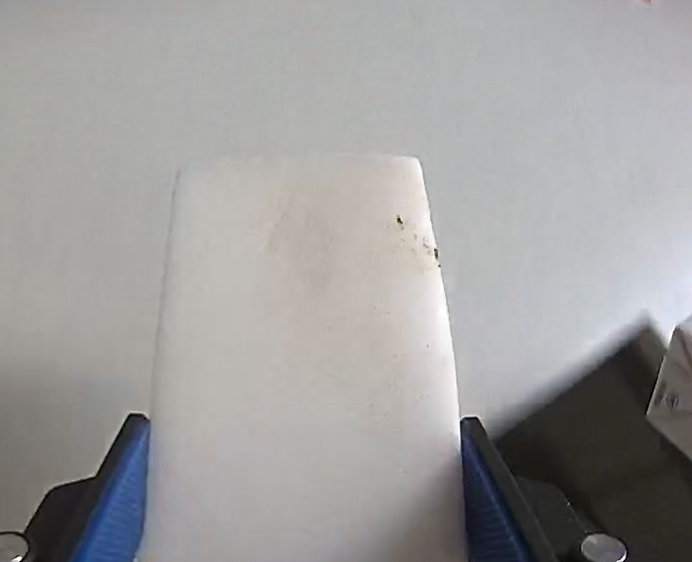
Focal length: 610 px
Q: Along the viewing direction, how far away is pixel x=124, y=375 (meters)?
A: The range from the camera to pixel x=124, y=375 is 0.209 meters.
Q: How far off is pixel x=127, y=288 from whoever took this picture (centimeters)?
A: The range from the camera to pixel x=127, y=288 is 22.6 centimeters.
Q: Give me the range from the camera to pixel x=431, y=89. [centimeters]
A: Measured from the camera, pixel x=431, y=89 is 29.9 centimeters away.
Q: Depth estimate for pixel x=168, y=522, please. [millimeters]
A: The range from the camera to pixel x=168, y=522 is 99 millimeters.
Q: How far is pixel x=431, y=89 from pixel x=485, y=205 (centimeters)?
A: Measured in 3D, the distance from pixel x=431, y=89 to pixel x=485, y=205 is 7.4 centimeters.
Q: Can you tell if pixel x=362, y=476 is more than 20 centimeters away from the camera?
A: No
